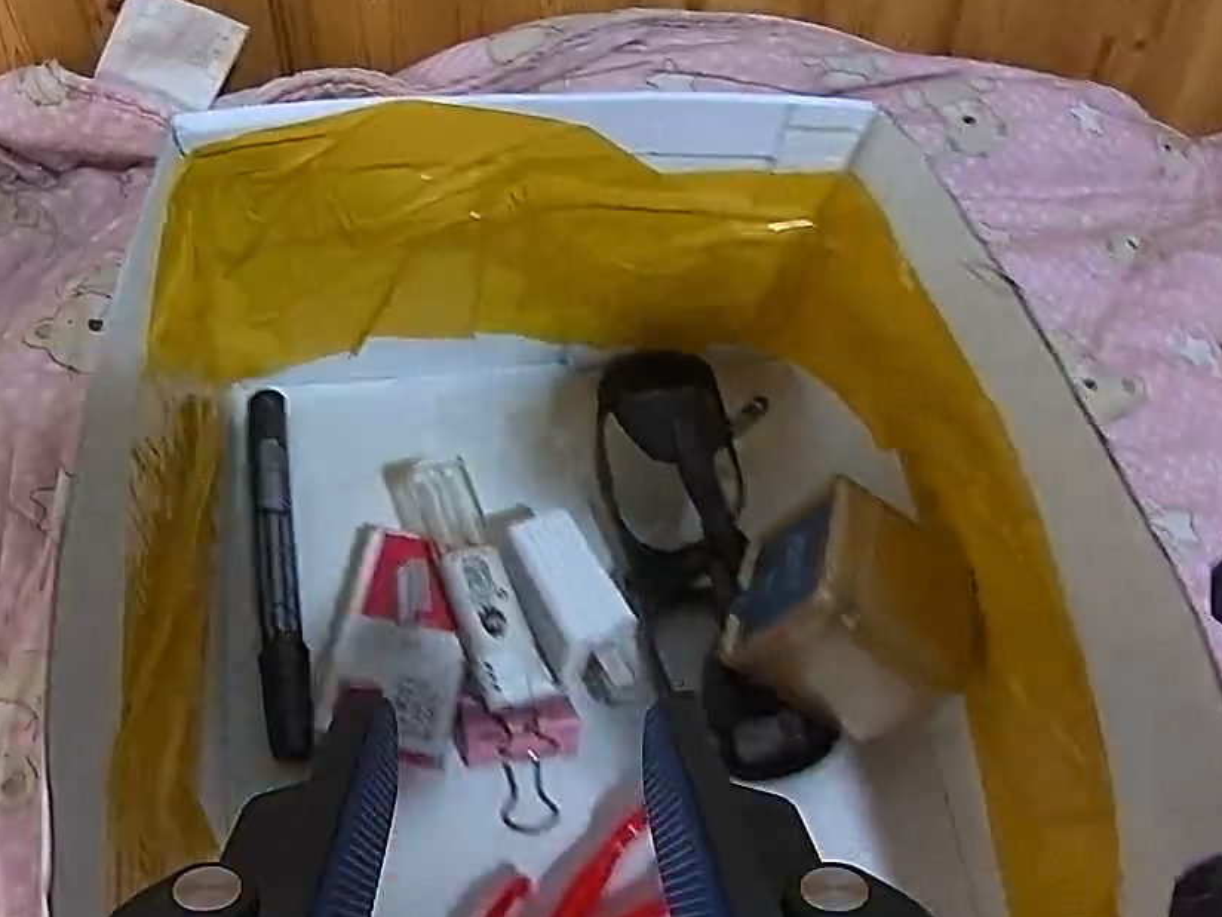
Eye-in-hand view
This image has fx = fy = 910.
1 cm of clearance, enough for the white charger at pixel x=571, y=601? no
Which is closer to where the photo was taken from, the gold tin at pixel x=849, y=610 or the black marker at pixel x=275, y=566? gold tin
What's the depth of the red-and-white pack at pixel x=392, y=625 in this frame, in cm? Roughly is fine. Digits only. 26
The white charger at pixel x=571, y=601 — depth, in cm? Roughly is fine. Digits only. 26
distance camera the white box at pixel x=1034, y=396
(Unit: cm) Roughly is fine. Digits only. 20
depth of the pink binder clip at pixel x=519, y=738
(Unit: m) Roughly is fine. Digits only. 0.25
